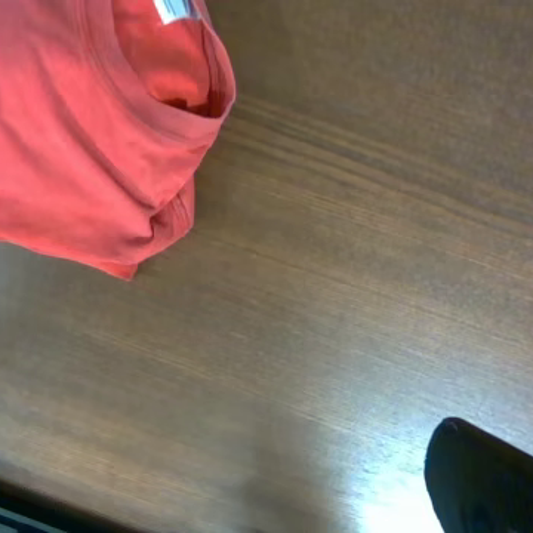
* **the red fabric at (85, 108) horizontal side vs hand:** Left.
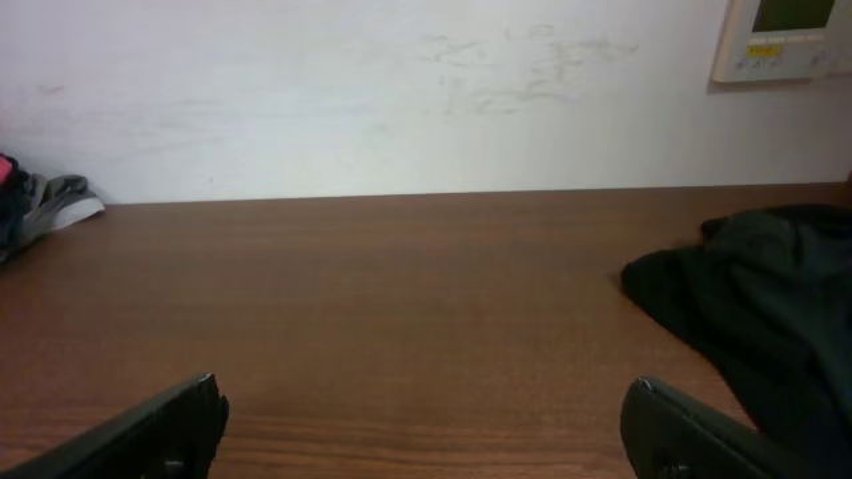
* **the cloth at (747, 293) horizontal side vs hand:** Right.
